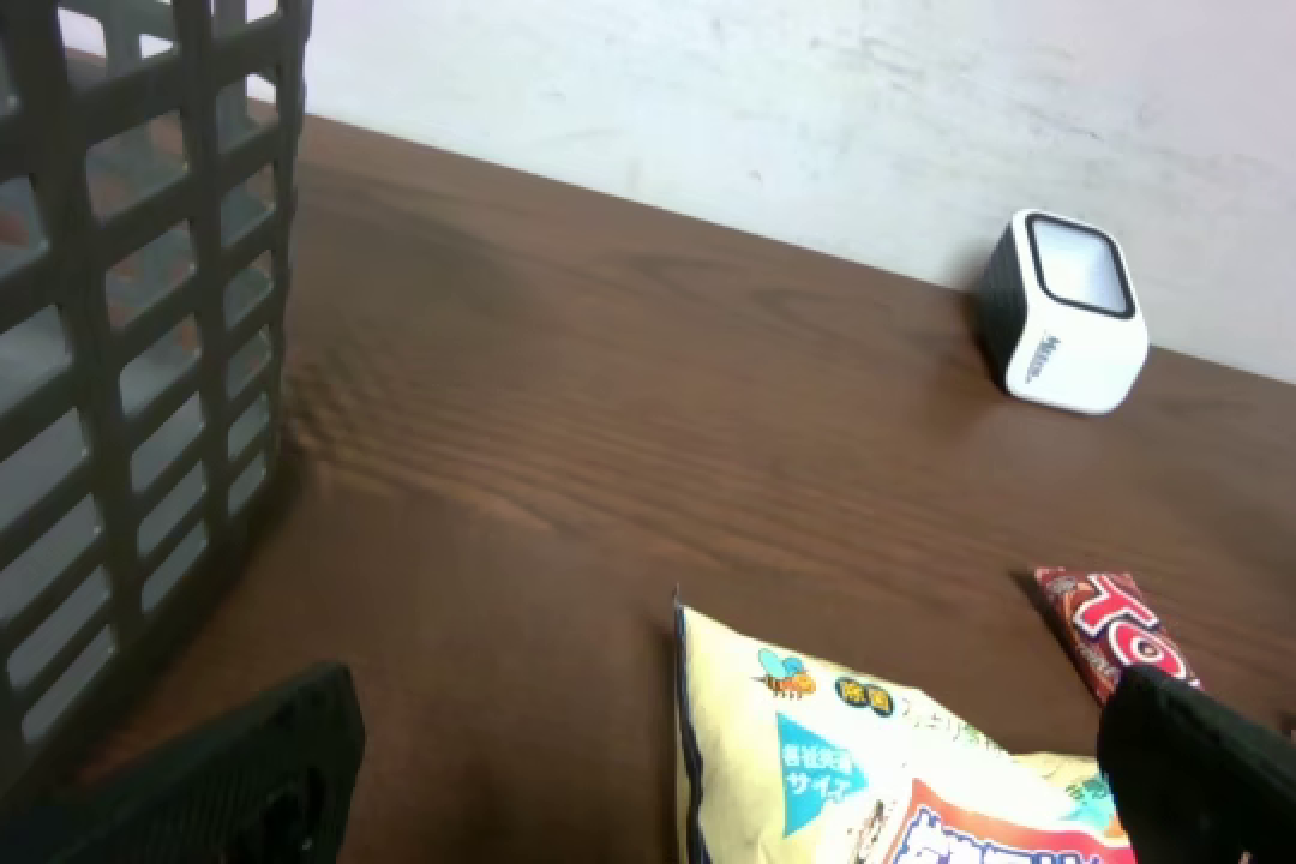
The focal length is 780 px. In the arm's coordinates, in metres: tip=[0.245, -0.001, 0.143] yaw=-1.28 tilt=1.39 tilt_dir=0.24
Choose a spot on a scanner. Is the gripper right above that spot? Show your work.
Scanner: at (1069, 313)
Spot straight below the gripper: below the image
Error right in the image ≈ 0.237 m
Error up in the image ≈ 0.367 m
Image right, in the arm's axes = (cos(yaw), sin(yaw)) = (cos(-1.28), sin(-1.28)) = (0.287, -0.958)
Image up, in the arm's axes = (-sin(yaw), cos(yaw)) = (0.958, 0.287)
Move = error right × image right + error up × image up = 0.237 × (0.287, -0.958) + 0.367 × (0.958, 0.287) = (0.420, -0.122) m
Goal = tip + move = (0.245, -0.001) + (0.420, -0.122) = (0.665, -0.123) m
Length of the move = √(0.420² + (-0.122)²) = 0.437 m
Lined up (within 0.02 m)? 0.437 ≥ 0.02, so no
